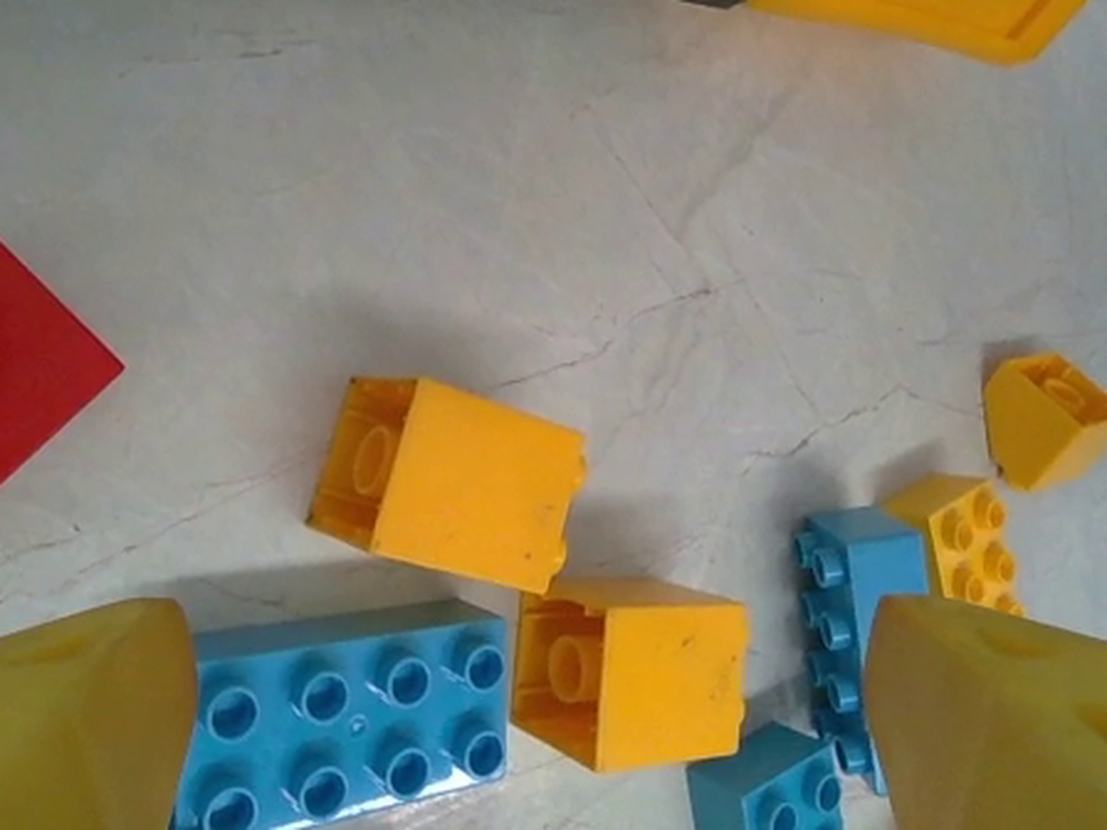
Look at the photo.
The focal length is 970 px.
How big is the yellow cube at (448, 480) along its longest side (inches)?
From one end to the other, the yellow cube at (448, 480) is roughly 1.9 inches.
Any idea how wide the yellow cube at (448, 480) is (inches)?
To fit around the yellow cube at (448, 480), the fingers should spread 1.2 inches.
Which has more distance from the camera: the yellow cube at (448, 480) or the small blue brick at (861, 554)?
In terms of distance to the camera, between the small blue brick at (861, 554) and the yellow cube at (448, 480) the larger belongs to the small blue brick.
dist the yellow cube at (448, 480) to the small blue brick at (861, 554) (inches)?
Going straight from the yellow cube at (448, 480) to the small blue brick at (861, 554) covers 4.7 inches.
